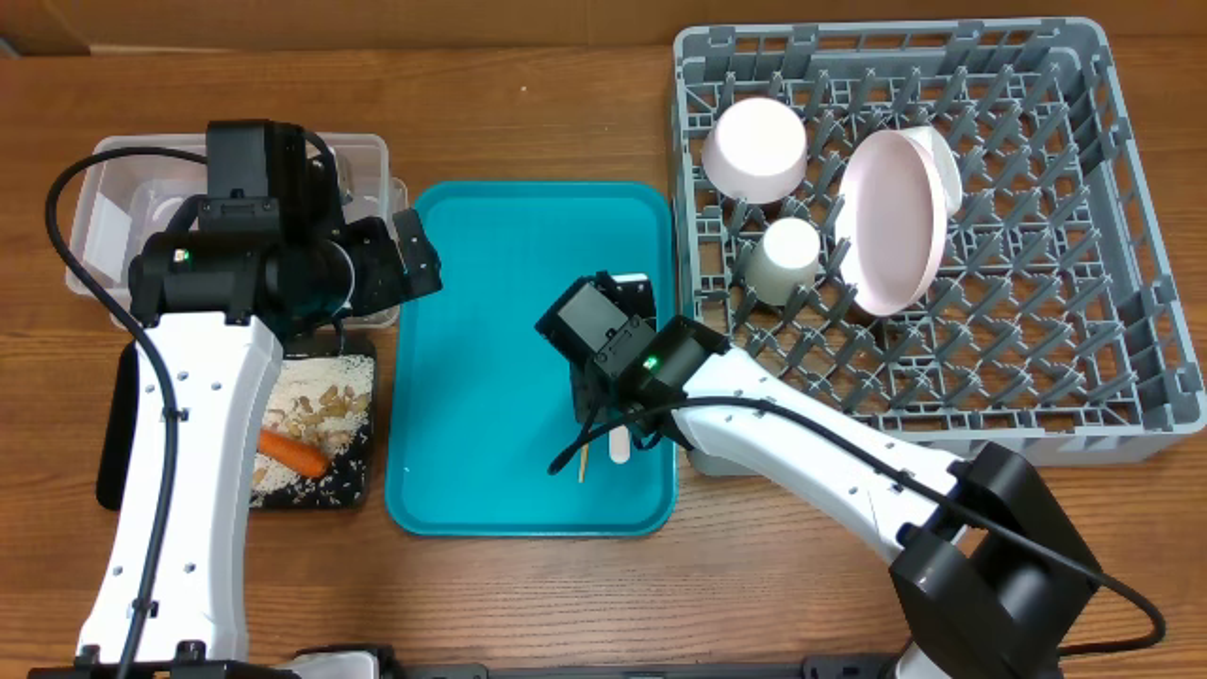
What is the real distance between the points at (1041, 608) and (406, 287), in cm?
46.4
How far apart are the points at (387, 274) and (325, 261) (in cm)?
6.0
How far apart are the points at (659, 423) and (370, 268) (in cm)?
24.5
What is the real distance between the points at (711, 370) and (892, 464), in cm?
13.6
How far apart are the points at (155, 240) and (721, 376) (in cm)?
34.4
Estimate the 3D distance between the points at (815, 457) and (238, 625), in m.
0.318
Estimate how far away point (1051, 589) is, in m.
0.457
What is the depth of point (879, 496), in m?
0.461
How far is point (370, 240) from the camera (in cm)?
64.4
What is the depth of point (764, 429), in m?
0.519
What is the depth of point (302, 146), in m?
0.564
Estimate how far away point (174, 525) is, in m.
0.411
